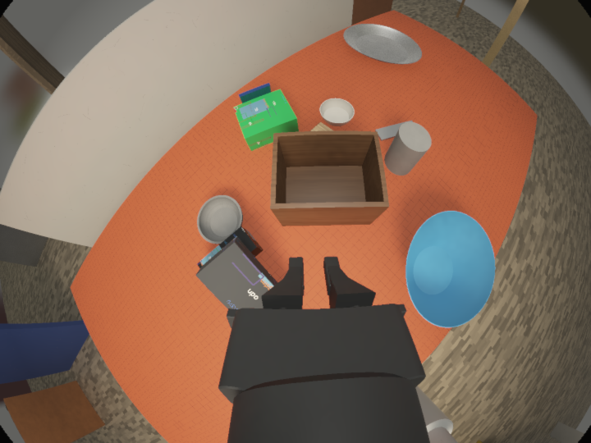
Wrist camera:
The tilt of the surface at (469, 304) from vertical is 30 deg.
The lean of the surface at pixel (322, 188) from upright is 90 deg.
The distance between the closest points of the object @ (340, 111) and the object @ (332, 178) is 7.4 cm.
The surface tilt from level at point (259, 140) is 90 deg.
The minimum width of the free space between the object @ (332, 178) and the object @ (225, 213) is 5.9 cm.
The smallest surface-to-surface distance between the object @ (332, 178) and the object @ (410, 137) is 3.9 cm.
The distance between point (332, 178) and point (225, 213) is 18.7 cm.
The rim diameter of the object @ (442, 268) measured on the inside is 16.1 cm.
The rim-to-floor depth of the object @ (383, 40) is 2.3 cm.
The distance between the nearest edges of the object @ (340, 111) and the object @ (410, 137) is 8.6 cm.
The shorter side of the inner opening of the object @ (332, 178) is 9.4 cm.
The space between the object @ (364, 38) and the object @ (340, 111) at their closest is 17.2 cm.
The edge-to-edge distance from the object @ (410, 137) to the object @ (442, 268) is 8.9 cm.
